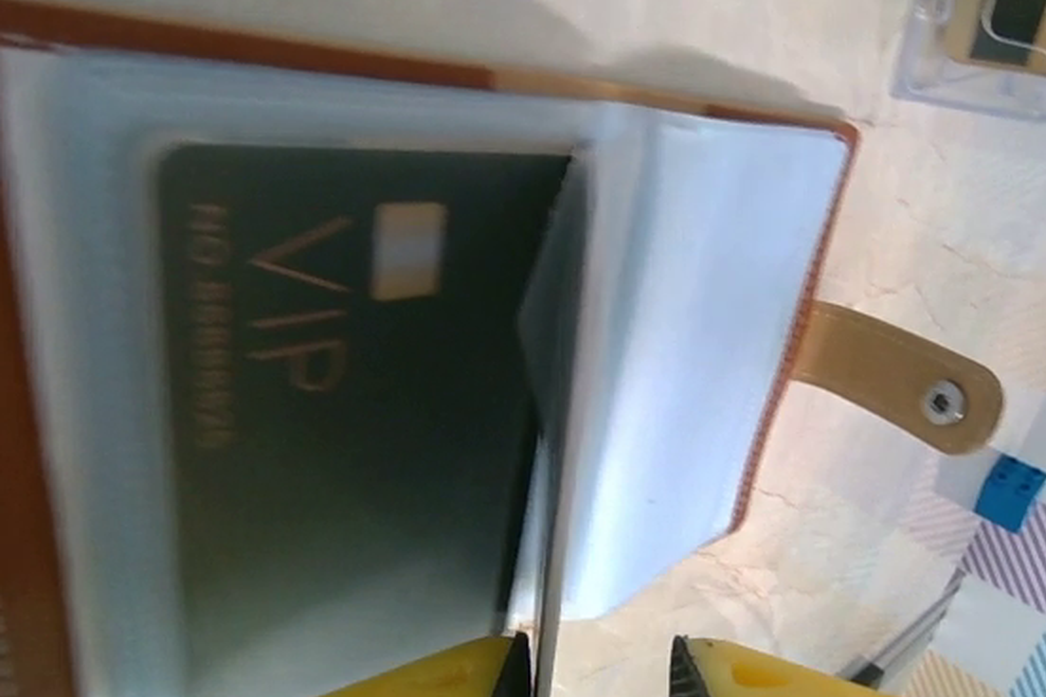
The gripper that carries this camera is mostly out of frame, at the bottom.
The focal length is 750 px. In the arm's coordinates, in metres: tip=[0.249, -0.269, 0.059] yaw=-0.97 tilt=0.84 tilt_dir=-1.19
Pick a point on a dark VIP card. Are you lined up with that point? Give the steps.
Dark VIP card: at (351, 402)
Where the gripper would land if lowered vertically: (441, 548)
Error right in the picture ≈ -0.010 m
Error up in the picture ≈ 0.032 m
Picture right, in the arm's axes = (cos(yaw), sin(yaw)) = (cos(-0.97), sin(-0.97)) = (0.565, -0.825)
Picture up, in the arm's axes = (-sin(yaw), cos(yaw)) = (0.825, 0.565)
Move = error right × picture right + error up × picture up = -0.010 × (0.565, -0.825) + 0.032 × (0.825, 0.565) = (0.021, 0.026) m
Target = tip + move = (0.249, -0.269) + (0.021, 0.026) = (0.270, -0.243) m
Length of the move = √(0.021² + 0.026²) = 0.033 m
Lined up (within 0.02 m)? 0.033 ≥ 0.02, so no
